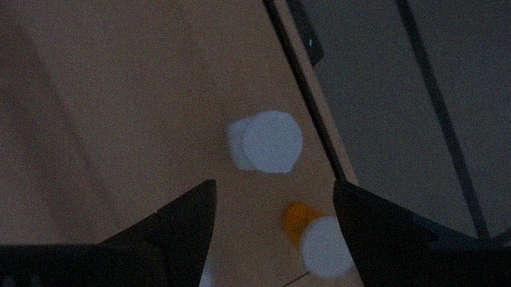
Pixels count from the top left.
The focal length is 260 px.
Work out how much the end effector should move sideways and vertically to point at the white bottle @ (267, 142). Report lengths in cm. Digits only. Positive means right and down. [-0.2, -0.1]
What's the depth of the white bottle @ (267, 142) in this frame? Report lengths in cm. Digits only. 15.9
